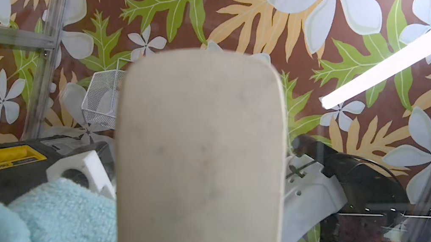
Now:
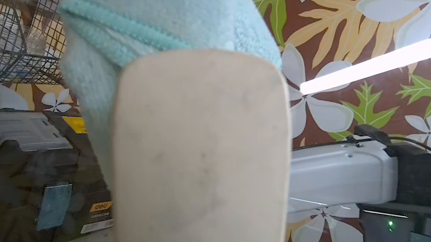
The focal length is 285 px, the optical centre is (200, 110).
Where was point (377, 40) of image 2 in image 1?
[289, 31]
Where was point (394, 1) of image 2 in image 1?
out of view
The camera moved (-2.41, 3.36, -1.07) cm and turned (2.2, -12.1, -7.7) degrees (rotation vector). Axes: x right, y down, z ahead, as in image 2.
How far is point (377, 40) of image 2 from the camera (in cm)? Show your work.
In image 1: (289, 31)
Lens distortion: small, but non-square pixels can throw off triangulation
Depth by eye ≈ 63.9 cm
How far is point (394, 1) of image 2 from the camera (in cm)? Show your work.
In image 1: out of view, so can't triangulate
Depth by eye ≈ 62.1 cm
